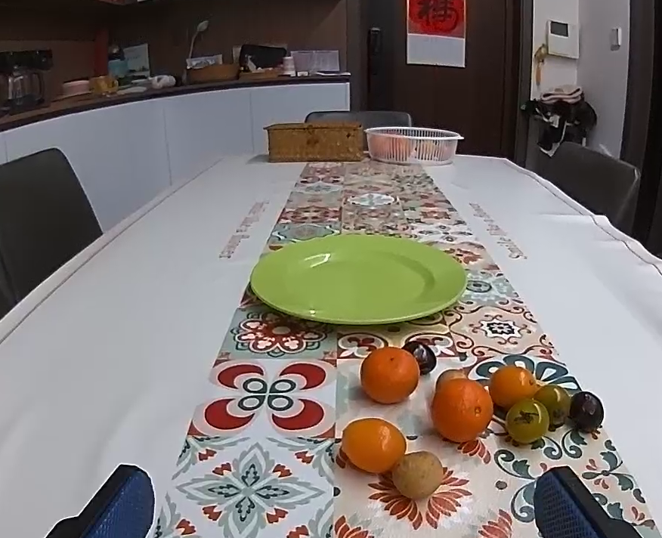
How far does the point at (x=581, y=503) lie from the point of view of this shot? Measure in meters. 0.080 m
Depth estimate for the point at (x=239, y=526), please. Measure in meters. 0.219 m
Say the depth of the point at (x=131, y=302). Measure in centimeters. 47.8 cm
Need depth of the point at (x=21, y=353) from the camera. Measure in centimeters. 38.9 cm
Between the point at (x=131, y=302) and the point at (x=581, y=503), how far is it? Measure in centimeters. 48.3 cm
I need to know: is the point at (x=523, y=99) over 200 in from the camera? No
